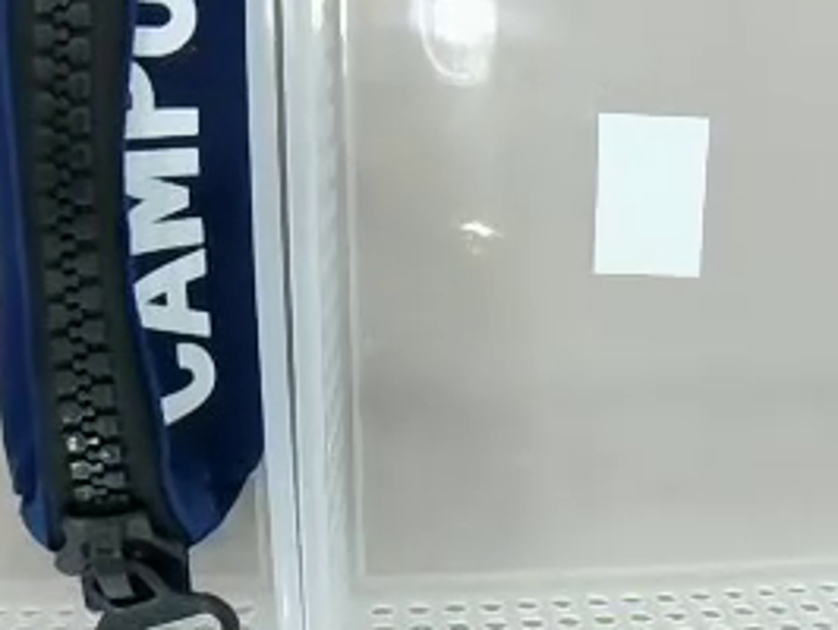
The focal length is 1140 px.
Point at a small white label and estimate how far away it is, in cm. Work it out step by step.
Pixel: (653, 152)
Endpoints: (646, 276), (654, 119)
Apparent span = √((654 - 646)² + (276 - 119)²) = 157 px
Physical span ≈ 4.9 cm
Distance = focal length · physical span / apparent span = 1140 · 4.9 / 157 = 35.6 cm
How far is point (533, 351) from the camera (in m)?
0.36
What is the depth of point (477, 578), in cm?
37.8
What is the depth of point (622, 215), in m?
0.34
